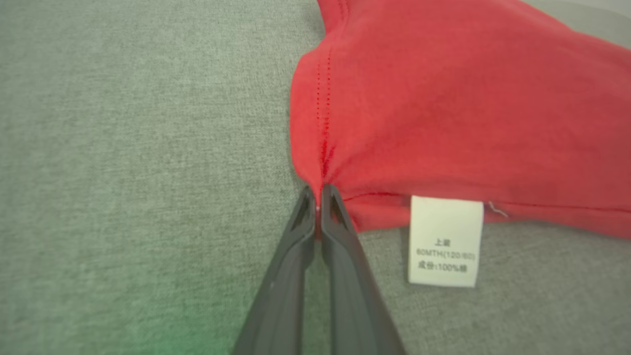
[INFO] dist the red cloth at pixel <447, 93> to the label at pixel <444, 242> (m): 0.07
[INFO] deeper object, the surface at <118, 22> vs the surface at <454, 288>: surface at <118, 22>
[INFO] distance camera to the label at pixel <444, 242> (m): 0.09
[INFO] nearer item, the surface at <51, 29> vs the red cloth at pixel <447, 93>: red cloth at pixel <447, 93>
[INFO] nearer to lens (the surface at <362, 100> / the surface at <218, 309>): surface at <218, 309>
[INFO] range to the surface at <214, 340> (m): 0.08
[INFO] distance camera to the surface at <558, 326> (m): 0.10
